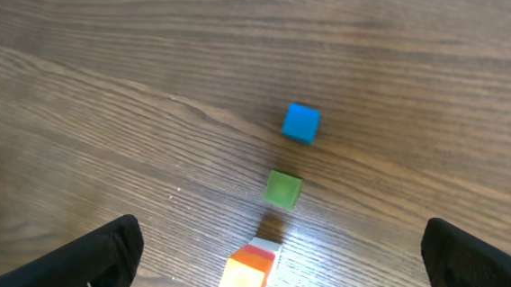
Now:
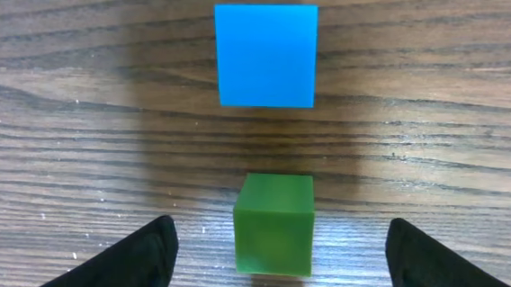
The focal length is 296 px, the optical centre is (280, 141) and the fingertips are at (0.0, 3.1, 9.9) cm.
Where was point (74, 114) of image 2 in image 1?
[217, 126]
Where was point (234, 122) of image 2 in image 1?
[279, 148]
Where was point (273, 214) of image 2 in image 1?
[284, 177]
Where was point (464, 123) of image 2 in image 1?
[367, 174]
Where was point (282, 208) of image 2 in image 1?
[288, 178]
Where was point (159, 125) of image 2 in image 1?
[249, 140]
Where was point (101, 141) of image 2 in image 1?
[221, 139]
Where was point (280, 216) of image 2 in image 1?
[287, 178]
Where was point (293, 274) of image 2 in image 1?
[284, 207]
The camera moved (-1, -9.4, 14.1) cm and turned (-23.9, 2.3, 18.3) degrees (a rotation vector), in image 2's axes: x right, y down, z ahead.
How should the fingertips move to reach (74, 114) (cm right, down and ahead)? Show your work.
In image 1: (217, 126)
Lens distortion: small
With the camera's turn undone = (217, 126) rotated by (23.9, -2.3, -18.3) degrees = (175, 20)
Shift in x = 175 - 74 = 101 px
Pixels from centre = 175 - 280 = -105 px
Depth = (focal length * move right - pixels from centre * move ahead) / shift = (296 * (-1) - (-105) * 14.1) / 101 = (-296 - (-1480.5)) / 101 = 1184.5 / 101 = 11.7 cm
Right of the camera = (x - centre x) * depth / focal length = (74 - 280) * 11.7 / 296 = -8.1 cm
Down from the camera = (y - centre y) * depth / focal length = (114 - 141) * 11.7 / 296 = -1.1 cm
Offset = (right, down, depth) - fingertips = (-8.1, -1.1, 11.7) - (0.0, 3.1, 9.9) = (-8.1, -4.2, 1.8) cm
Between the fingers? no
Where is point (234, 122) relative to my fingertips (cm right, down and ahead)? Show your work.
In image 1: (279, 148)
Lens distortion: small
With the camera's turn undone = (279, 148) rotated by (23.9, -2.3, -18.3) degrees = (248, 22)
Shift in y = 22 - 122 = -100 px
Pixels from centre = 22 - 141 = -119 px
Depth = (focal length * move down - pixels from centre * move ahead) / shift = (296 * (-9.4) - (-119) * 14.1) / (-100) = (-2782.4 - (-1677.9)) / (-100) = -1104.5 / (-100) = 11.0 cm
Right of the camera = (x - centre x) * depth / focal length = (234 - 280) * 11.0 / 296 = -1.7 cm
Down from the camera = (y - centre y) * depth / focal length = (122 - 141) * 11.0 / 296 = -0.7 cm
Offset = (right, down, depth) - fingertips = (-1.7, -0.7, 11.0) - (0.0, 3.1, 9.9) = (-1.7, -3.8, 1.1) cm
Between the fingers? no
